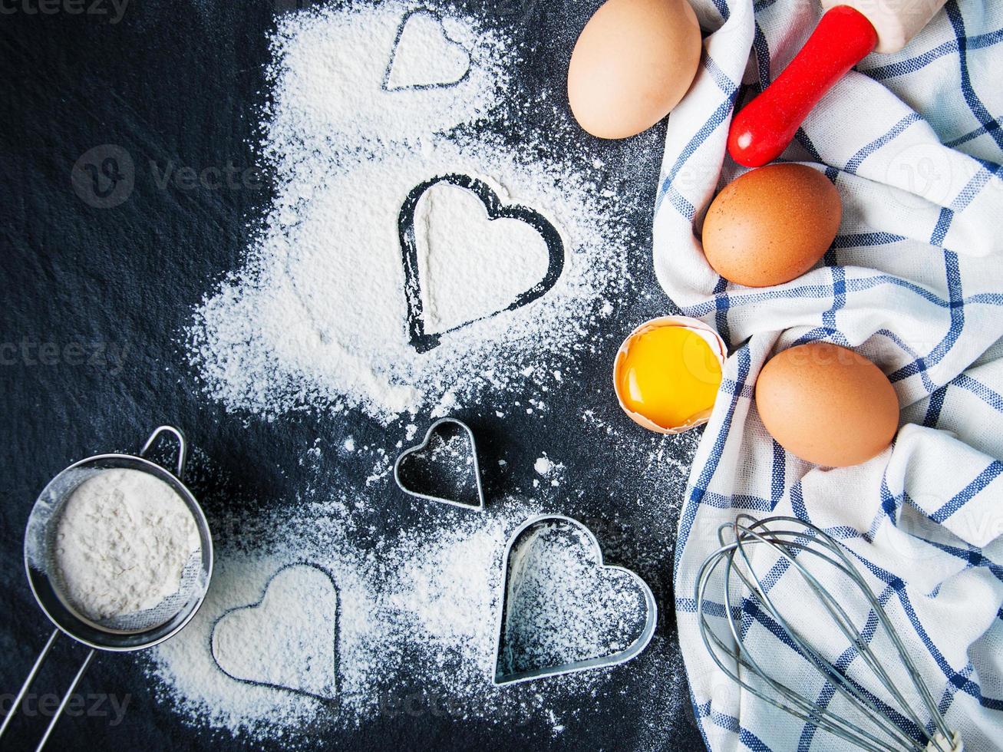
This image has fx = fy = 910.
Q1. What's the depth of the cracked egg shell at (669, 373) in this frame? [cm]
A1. 35.9 centimeters

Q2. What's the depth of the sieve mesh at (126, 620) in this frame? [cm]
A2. 34.1 centimeters

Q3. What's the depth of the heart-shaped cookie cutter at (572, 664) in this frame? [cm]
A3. 36.4 centimeters

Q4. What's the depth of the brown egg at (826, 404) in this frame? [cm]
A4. 32.6 centimeters

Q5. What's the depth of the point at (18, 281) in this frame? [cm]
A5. 36.3 centimeters

